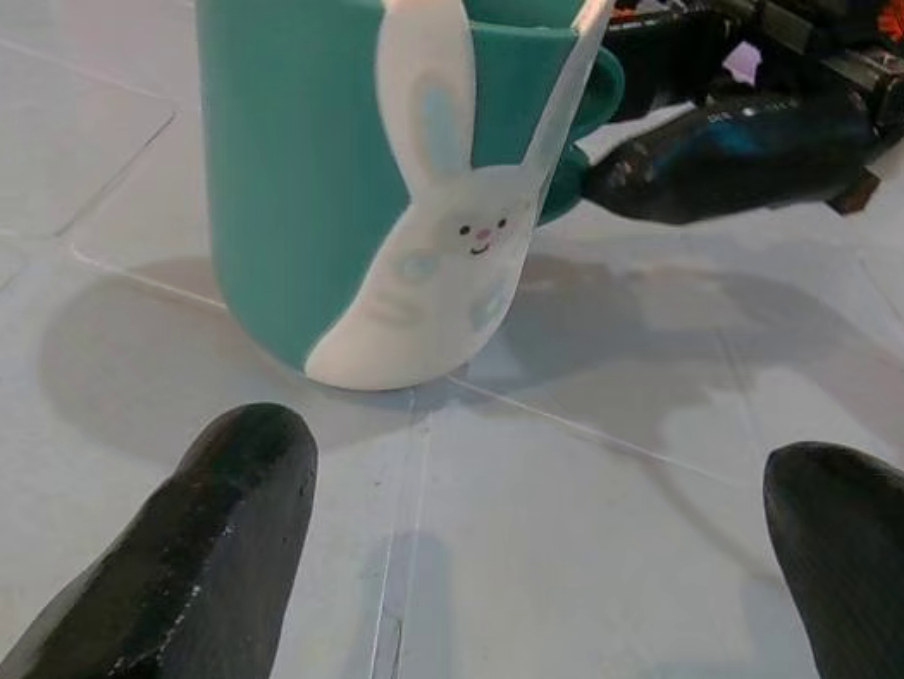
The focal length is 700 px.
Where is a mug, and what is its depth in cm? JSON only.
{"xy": [386, 137], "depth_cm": 12.1}
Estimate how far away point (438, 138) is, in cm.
12.2
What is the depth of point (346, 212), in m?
0.134
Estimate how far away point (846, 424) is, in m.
0.237
